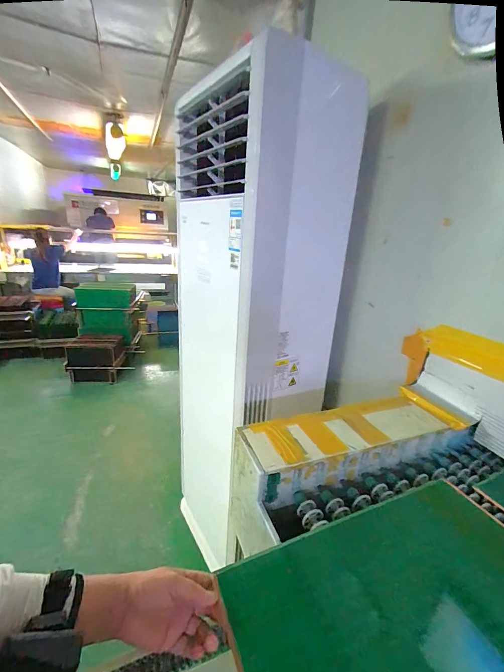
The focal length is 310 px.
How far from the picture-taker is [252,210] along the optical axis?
84.9 centimetres

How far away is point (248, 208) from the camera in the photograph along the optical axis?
2.783ft

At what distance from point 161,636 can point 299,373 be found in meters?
0.768

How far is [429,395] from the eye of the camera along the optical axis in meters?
0.877

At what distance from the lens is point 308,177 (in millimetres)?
894

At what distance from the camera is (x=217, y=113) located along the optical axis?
2.965 feet

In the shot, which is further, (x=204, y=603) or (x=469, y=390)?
(x=469, y=390)

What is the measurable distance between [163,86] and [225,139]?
1688mm

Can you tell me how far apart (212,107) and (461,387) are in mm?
1045

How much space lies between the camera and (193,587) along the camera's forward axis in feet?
1.358

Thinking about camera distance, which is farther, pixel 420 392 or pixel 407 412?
pixel 420 392

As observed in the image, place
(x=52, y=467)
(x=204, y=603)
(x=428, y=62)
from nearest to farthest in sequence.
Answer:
(x=204, y=603)
(x=428, y=62)
(x=52, y=467)

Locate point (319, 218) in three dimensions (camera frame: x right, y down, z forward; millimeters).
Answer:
(213, -374, 980)

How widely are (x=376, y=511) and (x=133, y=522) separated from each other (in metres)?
1.513

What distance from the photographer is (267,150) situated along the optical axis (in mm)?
821

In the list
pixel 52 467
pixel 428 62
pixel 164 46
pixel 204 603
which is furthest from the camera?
pixel 52 467

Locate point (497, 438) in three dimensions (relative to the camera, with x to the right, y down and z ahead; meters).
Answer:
(0.578, 0.242, 0.728)

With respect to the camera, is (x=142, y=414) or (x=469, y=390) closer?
(x=469, y=390)

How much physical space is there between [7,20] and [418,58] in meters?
2.106

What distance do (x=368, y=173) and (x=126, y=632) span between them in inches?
48.01

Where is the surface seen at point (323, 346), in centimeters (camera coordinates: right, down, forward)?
(25.4, 3.7, 110.4)

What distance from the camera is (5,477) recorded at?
189.2 cm

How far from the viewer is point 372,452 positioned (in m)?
0.675
